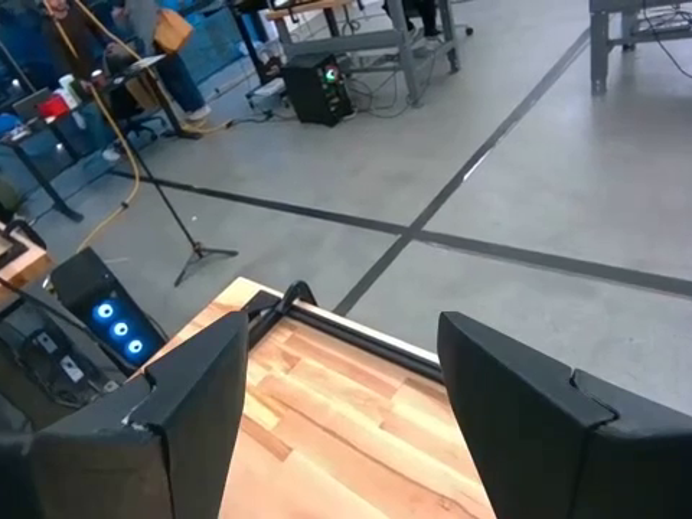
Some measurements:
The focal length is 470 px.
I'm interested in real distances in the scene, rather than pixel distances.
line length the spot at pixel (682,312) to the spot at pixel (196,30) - 5.2 meters.
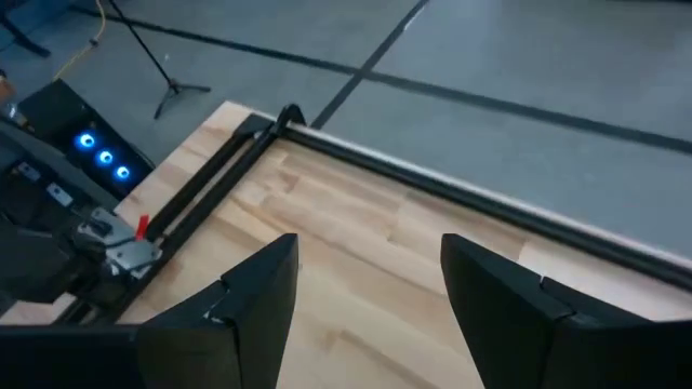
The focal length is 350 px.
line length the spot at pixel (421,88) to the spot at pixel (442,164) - 0.6 meters.
